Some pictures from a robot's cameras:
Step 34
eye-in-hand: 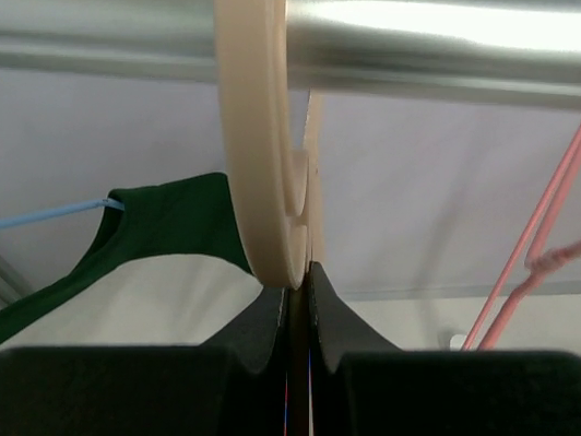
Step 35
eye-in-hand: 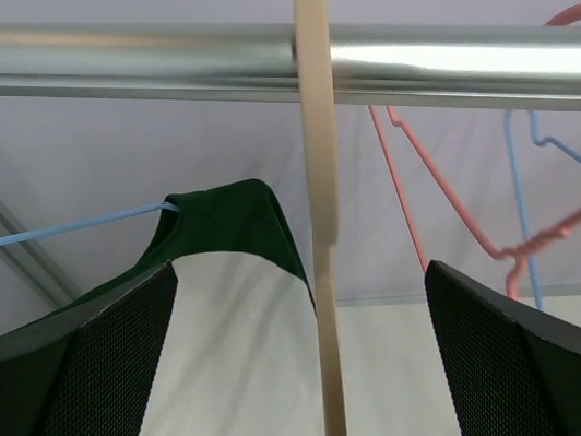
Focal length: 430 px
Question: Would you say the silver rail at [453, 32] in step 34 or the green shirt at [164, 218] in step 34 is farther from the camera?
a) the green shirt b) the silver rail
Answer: a) the green shirt

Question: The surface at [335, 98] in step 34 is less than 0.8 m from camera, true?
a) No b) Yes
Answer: b) Yes

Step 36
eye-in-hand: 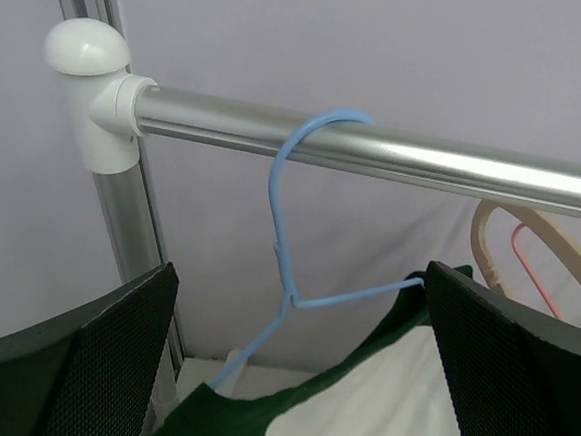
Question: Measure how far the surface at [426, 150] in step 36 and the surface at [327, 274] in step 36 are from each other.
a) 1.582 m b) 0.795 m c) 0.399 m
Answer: c) 0.399 m

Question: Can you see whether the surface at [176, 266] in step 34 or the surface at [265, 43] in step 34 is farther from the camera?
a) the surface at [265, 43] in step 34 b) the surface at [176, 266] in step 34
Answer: b) the surface at [176, 266] in step 34

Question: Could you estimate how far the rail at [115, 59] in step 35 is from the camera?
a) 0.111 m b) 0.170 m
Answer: a) 0.111 m

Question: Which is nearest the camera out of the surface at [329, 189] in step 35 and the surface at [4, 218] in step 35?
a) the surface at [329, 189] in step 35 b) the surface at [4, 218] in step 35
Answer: a) the surface at [329, 189] in step 35

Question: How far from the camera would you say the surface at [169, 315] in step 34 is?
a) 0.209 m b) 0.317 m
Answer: b) 0.317 m

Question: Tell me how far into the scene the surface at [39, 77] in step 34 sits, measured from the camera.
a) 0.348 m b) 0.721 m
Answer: a) 0.348 m

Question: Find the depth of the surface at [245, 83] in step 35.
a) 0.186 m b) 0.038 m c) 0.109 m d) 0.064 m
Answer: c) 0.109 m

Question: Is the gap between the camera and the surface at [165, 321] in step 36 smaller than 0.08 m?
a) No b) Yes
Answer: a) No

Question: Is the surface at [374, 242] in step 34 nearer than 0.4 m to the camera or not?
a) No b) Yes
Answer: a) No

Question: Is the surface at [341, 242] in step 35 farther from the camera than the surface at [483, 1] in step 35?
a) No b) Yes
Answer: b) Yes

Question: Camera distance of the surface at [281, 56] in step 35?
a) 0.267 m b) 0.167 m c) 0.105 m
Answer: c) 0.105 m

